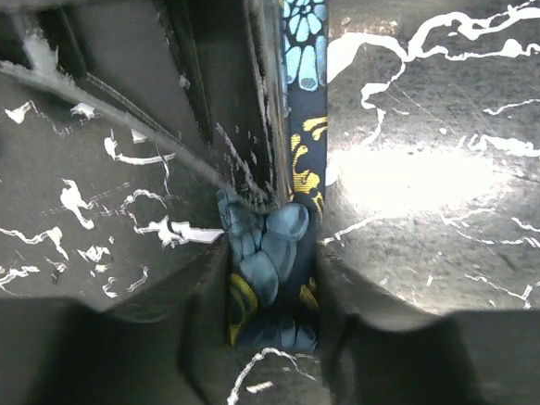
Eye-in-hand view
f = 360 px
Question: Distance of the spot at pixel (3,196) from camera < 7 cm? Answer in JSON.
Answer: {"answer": false}

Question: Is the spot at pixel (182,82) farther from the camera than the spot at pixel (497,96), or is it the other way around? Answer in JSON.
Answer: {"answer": "spot at pixel (497,96)"}

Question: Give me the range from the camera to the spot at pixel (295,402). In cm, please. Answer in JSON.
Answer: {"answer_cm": 15.5}

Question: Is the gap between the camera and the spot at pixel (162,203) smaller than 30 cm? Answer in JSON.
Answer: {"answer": true}

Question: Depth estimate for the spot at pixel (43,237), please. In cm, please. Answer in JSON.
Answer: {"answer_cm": 16.6}

